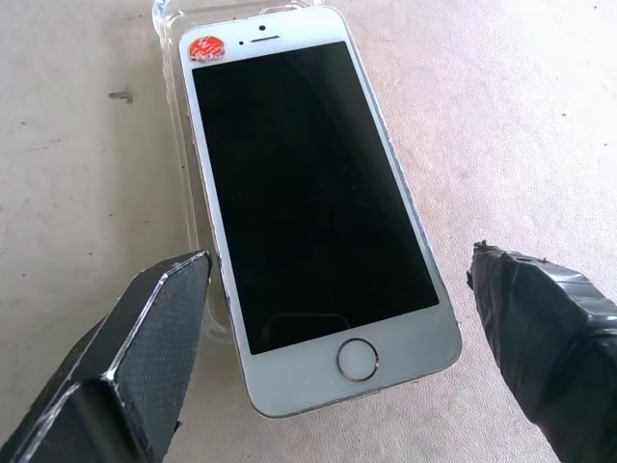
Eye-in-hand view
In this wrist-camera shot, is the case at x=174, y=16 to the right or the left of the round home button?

left

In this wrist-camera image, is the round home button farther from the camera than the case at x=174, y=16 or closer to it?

closer

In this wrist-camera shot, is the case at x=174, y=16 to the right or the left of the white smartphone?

left

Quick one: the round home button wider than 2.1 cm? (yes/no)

no

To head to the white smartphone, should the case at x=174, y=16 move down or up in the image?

down

